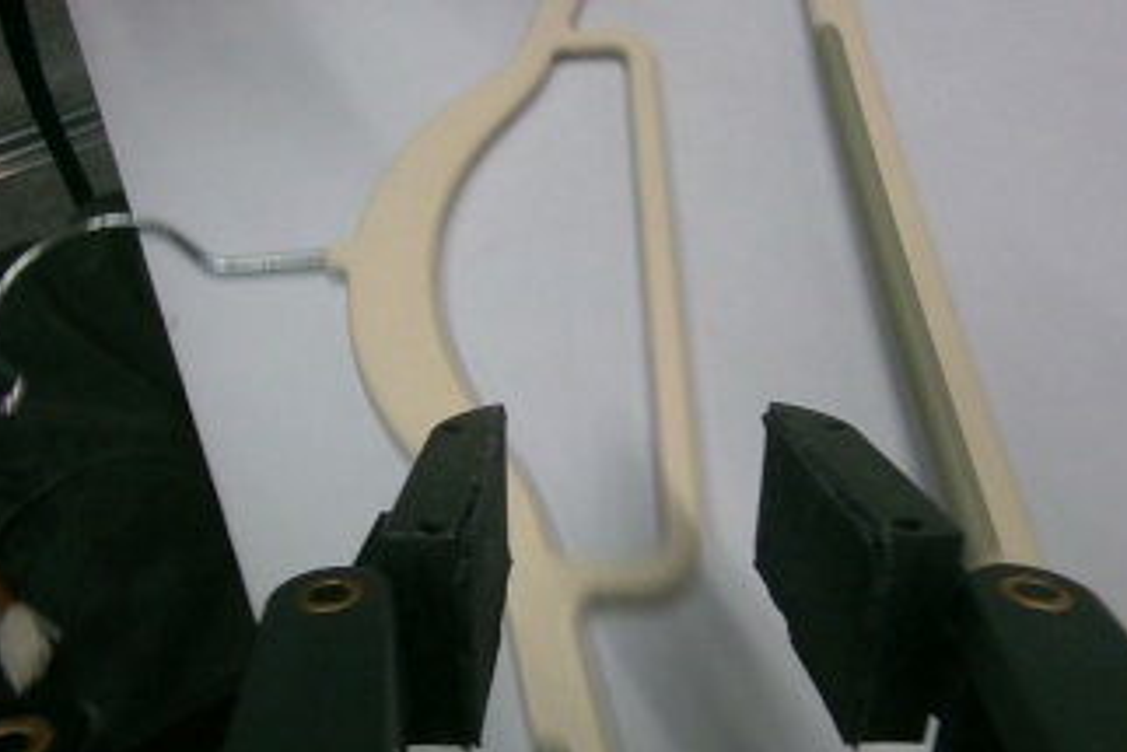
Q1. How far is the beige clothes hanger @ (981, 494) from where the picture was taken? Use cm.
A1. About 13.6cm

